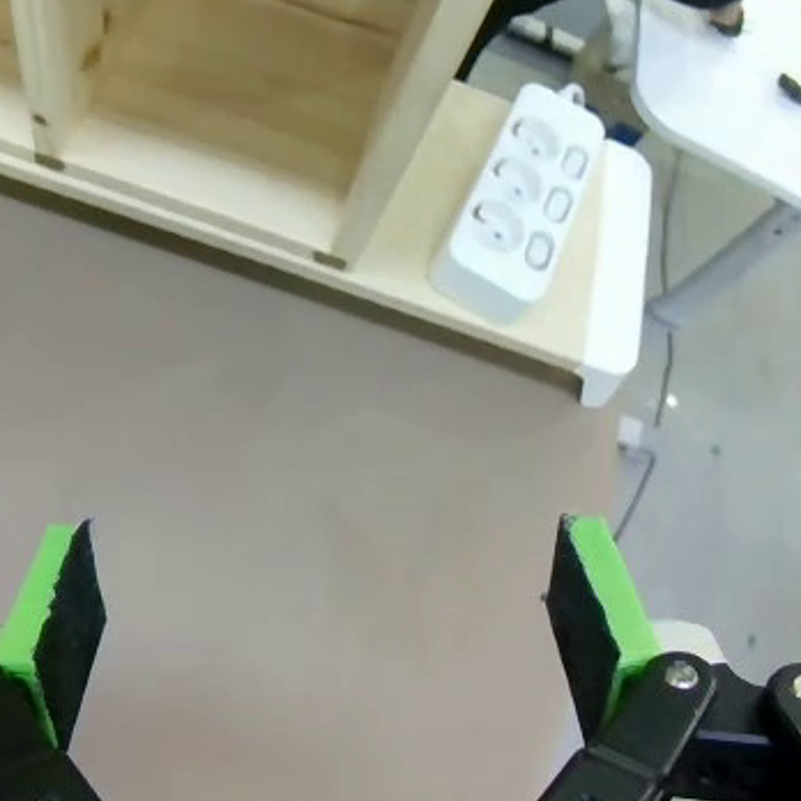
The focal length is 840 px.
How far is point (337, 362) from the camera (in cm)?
55.8
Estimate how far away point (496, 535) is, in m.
0.529
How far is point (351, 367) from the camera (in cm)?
55.7
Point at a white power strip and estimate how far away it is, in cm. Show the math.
Location: (500, 252)
Endpoints: (479, 175), (572, 222)
Size in the image = √((572 - 479)² + (222 - 175)²) = 104 px
True size ≈ 6.9 cm
Distance = focal length × true size / size in the image = 840 × 6.9 / 104 = 55.7 cm
